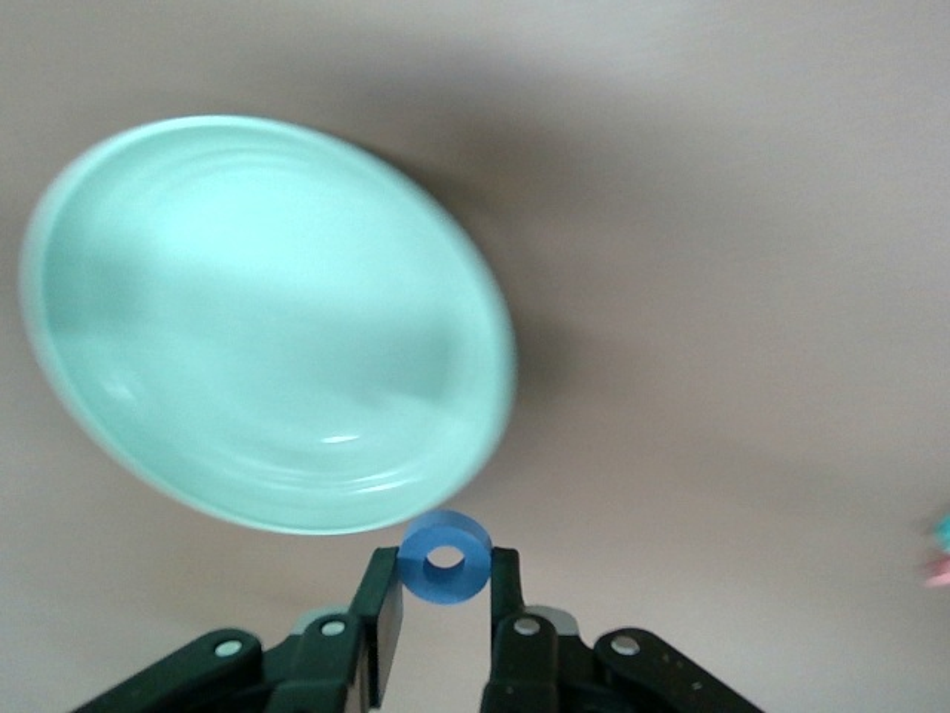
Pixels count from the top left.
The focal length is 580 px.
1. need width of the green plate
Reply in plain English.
21.1 centimeters, roughly.
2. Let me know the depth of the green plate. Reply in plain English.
I'd say 25.4 centimeters.
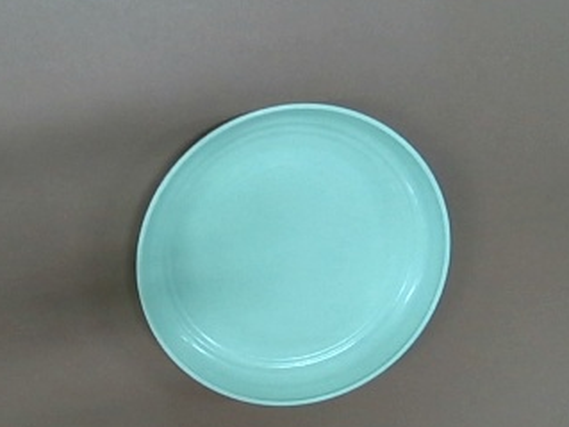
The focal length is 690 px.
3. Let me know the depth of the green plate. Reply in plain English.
I'd say 45.0 centimeters.
